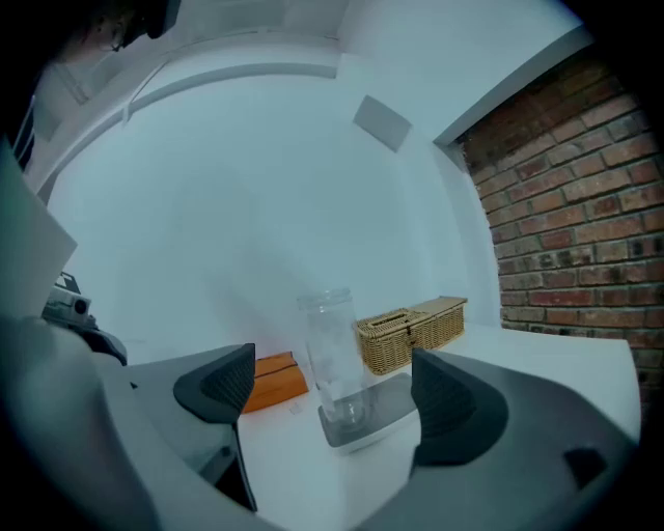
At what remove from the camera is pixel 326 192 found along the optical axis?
17.93 inches

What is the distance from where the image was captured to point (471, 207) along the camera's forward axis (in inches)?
16.87

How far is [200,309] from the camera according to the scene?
1.090ft

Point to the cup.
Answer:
(333, 348)

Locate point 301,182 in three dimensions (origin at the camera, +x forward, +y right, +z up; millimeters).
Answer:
(440, -97, 256)

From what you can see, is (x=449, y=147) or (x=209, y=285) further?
(x=449, y=147)

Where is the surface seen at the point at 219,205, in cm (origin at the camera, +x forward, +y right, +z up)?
(37.4, -32.5, 17.1)

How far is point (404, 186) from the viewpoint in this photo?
21.25 inches

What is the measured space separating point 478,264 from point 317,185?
0.580 metres

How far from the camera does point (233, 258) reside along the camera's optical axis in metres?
0.372

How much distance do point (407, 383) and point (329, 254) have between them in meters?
0.351

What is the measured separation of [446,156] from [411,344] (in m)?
0.652

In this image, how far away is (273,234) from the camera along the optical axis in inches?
15.90

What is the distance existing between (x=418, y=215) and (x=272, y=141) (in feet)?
1.903

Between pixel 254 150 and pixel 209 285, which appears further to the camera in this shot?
pixel 254 150

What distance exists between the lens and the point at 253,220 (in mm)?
395

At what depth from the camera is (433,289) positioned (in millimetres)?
501

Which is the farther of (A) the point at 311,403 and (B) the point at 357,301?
(B) the point at 357,301
